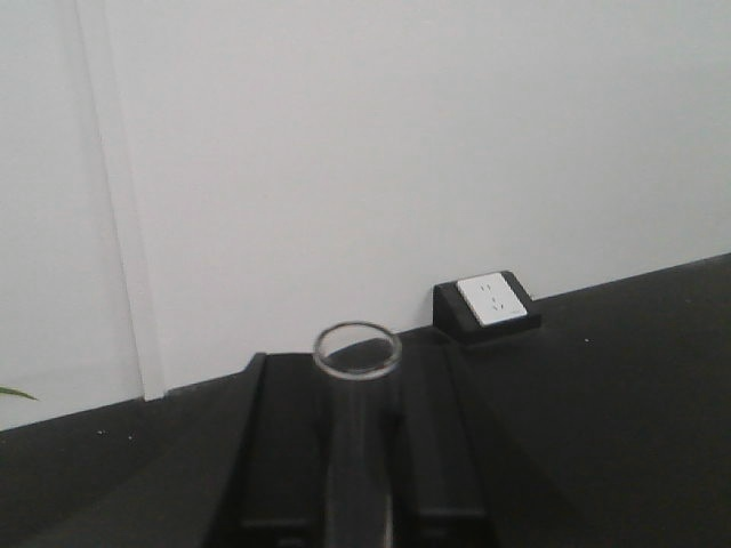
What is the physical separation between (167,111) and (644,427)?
0.65m

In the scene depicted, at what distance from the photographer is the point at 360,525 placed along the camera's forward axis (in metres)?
0.10

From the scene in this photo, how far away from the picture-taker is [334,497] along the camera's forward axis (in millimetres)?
101

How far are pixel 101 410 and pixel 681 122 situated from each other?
1.04 meters

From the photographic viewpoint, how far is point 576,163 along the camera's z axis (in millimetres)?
939

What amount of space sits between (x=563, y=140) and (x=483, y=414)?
902 millimetres

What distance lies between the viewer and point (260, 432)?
9.5cm

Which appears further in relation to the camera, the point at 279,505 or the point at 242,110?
the point at 242,110

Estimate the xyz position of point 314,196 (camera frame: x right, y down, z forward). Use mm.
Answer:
(-51, -72, 760)

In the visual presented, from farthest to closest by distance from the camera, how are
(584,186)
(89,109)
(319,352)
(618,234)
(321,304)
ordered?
(618,234) → (584,186) → (321,304) → (89,109) → (319,352)

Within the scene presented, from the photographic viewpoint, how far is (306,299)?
0.80m

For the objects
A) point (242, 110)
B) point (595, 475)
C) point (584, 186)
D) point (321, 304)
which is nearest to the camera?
point (595, 475)

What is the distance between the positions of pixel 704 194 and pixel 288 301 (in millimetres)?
849

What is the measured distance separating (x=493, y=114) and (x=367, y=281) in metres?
0.31

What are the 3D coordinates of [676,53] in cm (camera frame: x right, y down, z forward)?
(55.1, -33.5, 96.6)

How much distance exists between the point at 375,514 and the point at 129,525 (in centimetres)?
4.9

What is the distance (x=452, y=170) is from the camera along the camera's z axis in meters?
0.84

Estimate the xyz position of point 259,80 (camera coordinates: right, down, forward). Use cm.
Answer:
(-11.3, -20.7, 68.9)

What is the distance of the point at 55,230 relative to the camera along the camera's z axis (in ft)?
2.09

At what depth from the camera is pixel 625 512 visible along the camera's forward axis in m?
0.52

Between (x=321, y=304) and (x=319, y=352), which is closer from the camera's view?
(x=319, y=352)

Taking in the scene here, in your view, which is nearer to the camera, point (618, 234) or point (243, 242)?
point (243, 242)

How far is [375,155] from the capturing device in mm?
781
